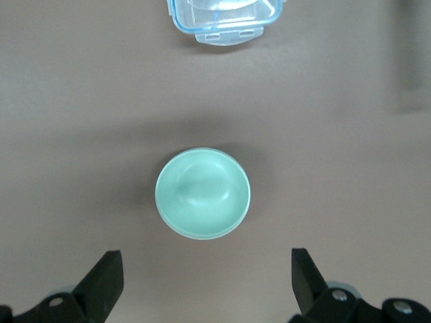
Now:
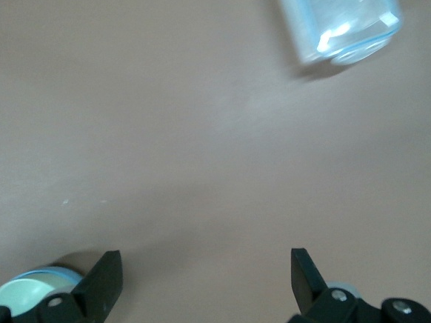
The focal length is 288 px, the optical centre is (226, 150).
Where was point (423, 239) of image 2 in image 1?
[272, 247]
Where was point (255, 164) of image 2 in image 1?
[111, 131]
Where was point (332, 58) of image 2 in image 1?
[195, 36]
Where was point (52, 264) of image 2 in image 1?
out of view
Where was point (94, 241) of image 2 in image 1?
out of view
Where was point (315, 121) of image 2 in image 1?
[185, 101]
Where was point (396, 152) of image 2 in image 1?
[267, 156]
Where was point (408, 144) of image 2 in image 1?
[283, 150]
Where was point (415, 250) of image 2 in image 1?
[261, 255]
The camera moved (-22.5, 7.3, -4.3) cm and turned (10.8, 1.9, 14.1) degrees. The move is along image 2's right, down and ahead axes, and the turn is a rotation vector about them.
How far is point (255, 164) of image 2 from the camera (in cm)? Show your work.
In image 1: (111, 131)
Lens distortion: small
With the camera's turn undone = (111, 131) rotated by (-10.8, -1.9, -14.1) degrees = (104, 216)
Parallax in x = 104 - 255 = -151 px
Pixels from centre = 104 - 226 = -122 px
Depth = (focal length · move right - pixels from centre · move ahead) / parallax = (288 · (-22.5) - (-122) · (-4.3)) / (-151) = (-6480 - 524.6) / (-151) = -7004.6 / (-151) = 46.4 cm
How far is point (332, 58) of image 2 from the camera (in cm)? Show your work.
In image 1: (195, 36)
Lens distortion: small
With the camera's turn undone = (195, 36) rotated by (-10.8, -1.9, -14.1) degrees = (168, 106)
Parallax in x = 168 - 332 = -164 px
Pixels from centre = 168 - 226 = -58 px
Depth = (focal length · move right - pixels from centre · move ahead) / parallax = (288 · (-22.5) - (-58) · (-4.3)) / (-164) = (-6480 - 249.4) / (-164) = -6729.4 / (-164) = 41.0 cm
